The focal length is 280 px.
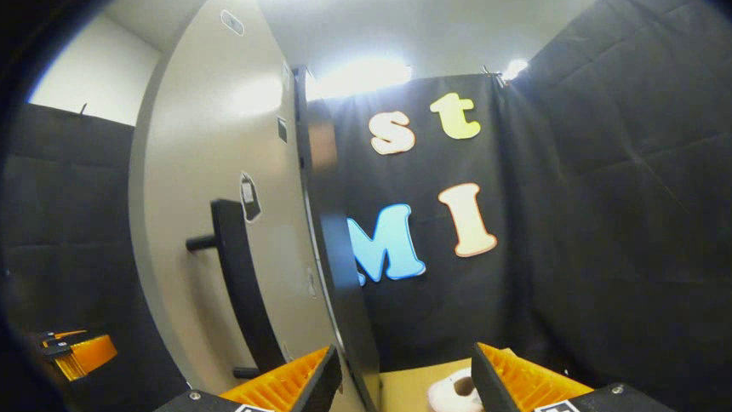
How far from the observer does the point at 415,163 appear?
1.079 meters

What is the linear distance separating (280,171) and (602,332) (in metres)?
0.951

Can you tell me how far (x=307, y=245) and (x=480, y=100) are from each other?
1.157 metres

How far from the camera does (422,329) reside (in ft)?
2.733

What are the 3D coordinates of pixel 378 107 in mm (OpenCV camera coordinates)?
(46, -532, 1223)

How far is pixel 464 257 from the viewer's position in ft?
2.994

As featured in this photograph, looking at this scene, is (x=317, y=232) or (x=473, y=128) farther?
(x=473, y=128)

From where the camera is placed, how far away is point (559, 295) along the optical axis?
70.8 cm

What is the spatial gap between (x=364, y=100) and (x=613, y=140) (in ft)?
3.543

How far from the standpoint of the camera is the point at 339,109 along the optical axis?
1.248m

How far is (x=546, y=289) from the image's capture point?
2.538 ft

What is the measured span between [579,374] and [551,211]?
69.0cm

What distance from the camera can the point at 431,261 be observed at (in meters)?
0.921

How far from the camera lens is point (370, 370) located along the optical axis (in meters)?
0.483

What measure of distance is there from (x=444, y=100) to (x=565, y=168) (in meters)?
0.694

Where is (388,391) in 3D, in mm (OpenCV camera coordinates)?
(42, 583, 597)

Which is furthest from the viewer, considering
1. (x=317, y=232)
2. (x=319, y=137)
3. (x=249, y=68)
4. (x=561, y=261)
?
(x=561, y=261)

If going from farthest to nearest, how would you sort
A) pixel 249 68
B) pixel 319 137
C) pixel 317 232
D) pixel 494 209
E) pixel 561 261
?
pixel 494 209 → pixel 561 261 → pixel 319 137 → pixel 317 232 → pixel 249 68

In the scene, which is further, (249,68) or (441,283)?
(441,283)

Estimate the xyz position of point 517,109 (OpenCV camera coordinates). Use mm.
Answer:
(616, -480, 953)

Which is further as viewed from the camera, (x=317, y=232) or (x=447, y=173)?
(x=447, y=173)

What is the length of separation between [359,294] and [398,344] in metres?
0.393

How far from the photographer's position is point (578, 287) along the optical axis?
2.080 feet
